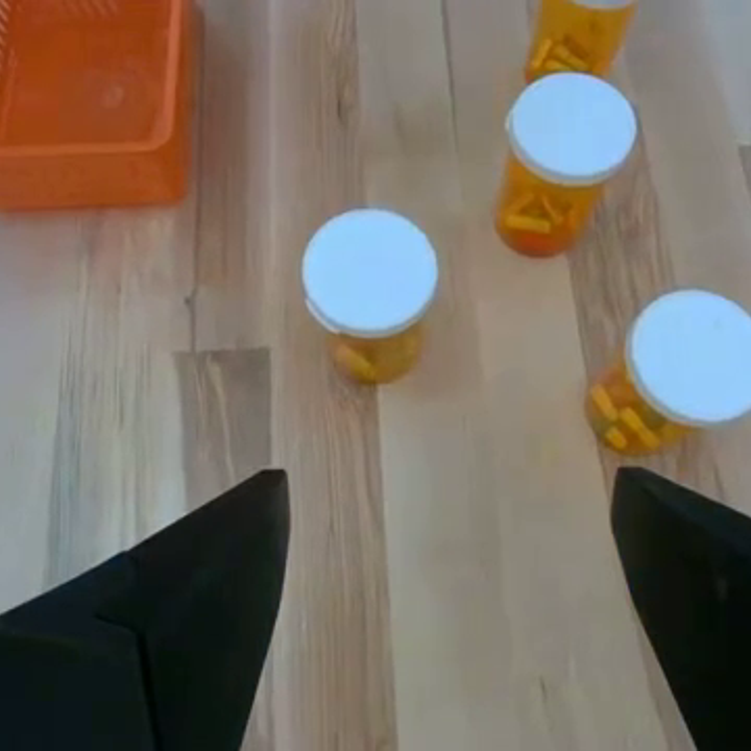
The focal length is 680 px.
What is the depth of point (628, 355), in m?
0.217
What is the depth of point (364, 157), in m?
0.314
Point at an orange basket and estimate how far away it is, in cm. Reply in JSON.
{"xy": [38, 92], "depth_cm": 32.0}
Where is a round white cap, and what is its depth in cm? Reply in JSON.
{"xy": [570, 117], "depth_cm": 24.3}
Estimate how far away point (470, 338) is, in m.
0.286
